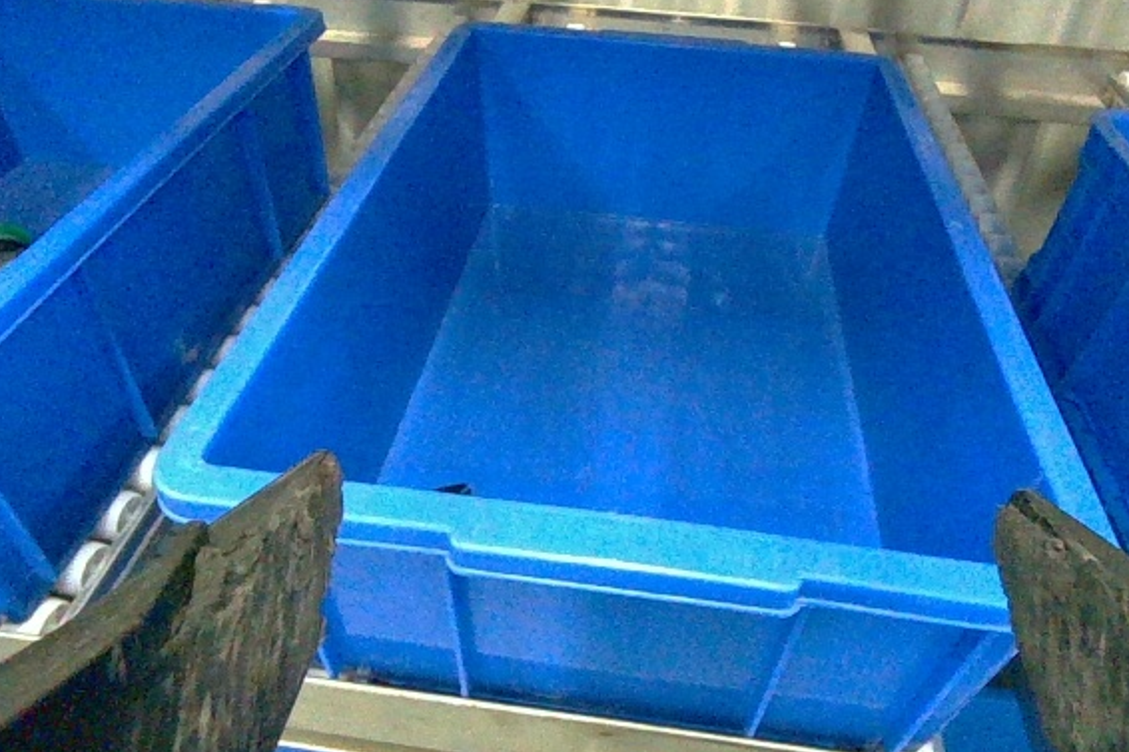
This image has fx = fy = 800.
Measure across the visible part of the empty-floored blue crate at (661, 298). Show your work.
True size ≈ 36.0 cm
Edges: (255, 317), (1064, 432)
Size in pixels = sqrt((1064 - 255)^2 + (432 - 317)^2) = 817 px
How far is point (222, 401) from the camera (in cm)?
33.4
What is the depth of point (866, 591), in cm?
26.5
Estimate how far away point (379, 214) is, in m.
0.491
